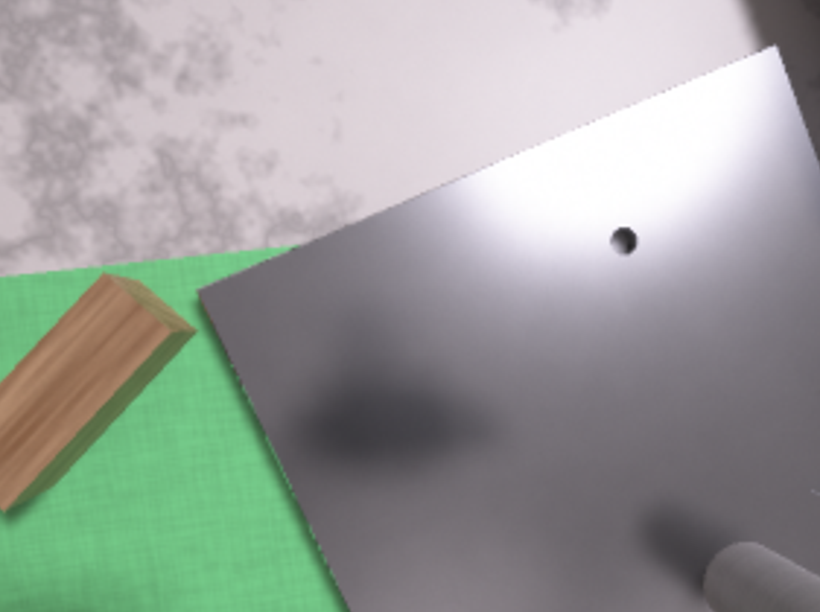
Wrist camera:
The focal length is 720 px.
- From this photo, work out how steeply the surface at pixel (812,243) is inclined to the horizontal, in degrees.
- About 0°
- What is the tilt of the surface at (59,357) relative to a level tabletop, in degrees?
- About 0°
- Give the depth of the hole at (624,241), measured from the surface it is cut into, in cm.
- About 0.9 centimetres
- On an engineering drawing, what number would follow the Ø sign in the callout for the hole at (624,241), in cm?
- About 0.9 centimetres
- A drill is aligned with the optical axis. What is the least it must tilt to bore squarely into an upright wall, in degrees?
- About 86°
